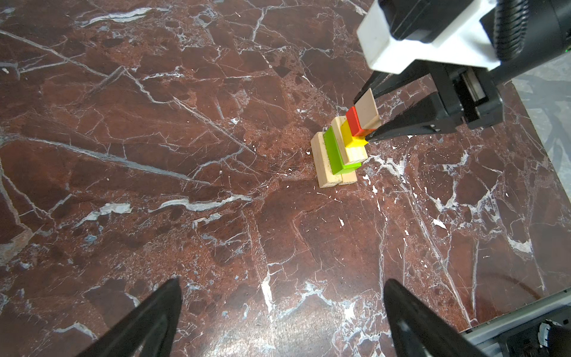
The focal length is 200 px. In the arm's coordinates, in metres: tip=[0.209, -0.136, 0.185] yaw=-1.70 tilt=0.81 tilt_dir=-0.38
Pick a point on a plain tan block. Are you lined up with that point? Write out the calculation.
Plain tan block: pixel (366, 106)
Where the gripper would land if lowered vertically: (247, 265)
Offset right in the image ~ 0.108 m
Offset up in the image ~ 0.153 m
Image right, in the arm's axes = (cos(yaw), sin(yaw)) = (cos(-1.70), sin(-1.70)) = (-0.129, -0.992)
Image up, in the arm's axes = (-sin(yaw), cos(yaw)) = (0.992, -0.129)
Move = offset right * image right + offset up * image up = 0.108 * (-0.129, -0.992) + 0.153 * (0.992, -0.129) = (0.138, -0.127) m
New position = tip + move = (0.209, -0.136) + (0.138, -0.127) = (0.347, -0.263) m
Distance to move = sqrt(0.138**2 + (-0.127)**2) = 0.188 m
Lined up (within 0.02 m)? 0.188 >= 0.02, so no
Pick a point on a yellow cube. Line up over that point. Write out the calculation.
Yellow cube: pixel (346, 134)
Where the gripper would land if lowered vertically: (247, 265)
Offset right in the image ~ 0.107 m
Offset up in the image ~ 0.144 m
Image right, in the arm's axes = (cos(yaw), sin(yaw)) = (cos(-1.70), sin(-1.70)) = (-0.129, -0.992)
Image up, in the arm's axes = (-sin(yaw), cos(yaw)) = (0.992, -0.129)
Move = offset right * image right + offset up * image up = 0.107 * (-0.129, -0.992) + 0.144 * (0.992, -0.129) = (0.129, -0.125) m
New position = tip + move = (0.209, -0.136) + (0.129, -0.125) = (0.338, -0.261) m
Distance to move = sqrt(0.129**2 + (-0.125)**2) = 0.180 m
Lined up before moving (within 0.02 m)? 0.180 >= 0.02, so no
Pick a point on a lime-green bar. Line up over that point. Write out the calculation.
Lime-green bar: pixel (333, 151)
Where the gripper would land if lowered vertically: (247, 265)
Offset right in the image ~ 0.110 m
Offset up in the image ~ 0.139 m
Image right, in the arm's axes = (cos(yaw), sin(yaw)) = (cos(-1.70), sin(-1.70)) = (-0.129, -0.992)
Image up, in the arm's axes = (-sin(yaw), cos(yaw)) = (0.992, -0.129)
Move = offset right * image right + offset up * image up = 0.110 * (-0.129, -0.992) + 0.139 * (0.992, -0.129) = (0.124, -0.127) m
New position = tip + move = (0.209, -0.136) + (0.124, -0.127) = (0.333, -0.263) m
Distance to move = sqrt(0.124**2 + (-0.127)**2) = 0.177 m
Lined up before moving (within 0.02 m)? 0.177 >= 0.02, so no
